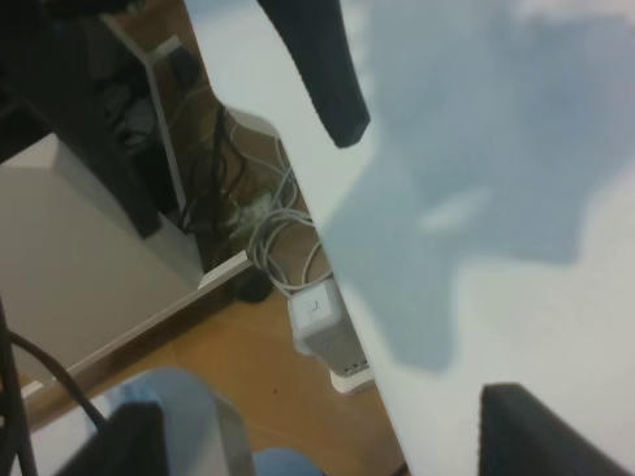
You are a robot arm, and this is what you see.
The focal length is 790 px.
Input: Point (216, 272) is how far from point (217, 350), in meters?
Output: I get 0.148 m.
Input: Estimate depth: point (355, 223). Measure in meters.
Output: It's about 0.294 m away.
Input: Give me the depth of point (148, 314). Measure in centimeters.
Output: Somewhere near 136.6 cm.
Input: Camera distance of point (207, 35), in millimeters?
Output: About 411 mm from the camera.
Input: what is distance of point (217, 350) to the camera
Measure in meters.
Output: About 1.401 m from the camera.
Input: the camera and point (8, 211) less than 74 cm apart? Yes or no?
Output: No
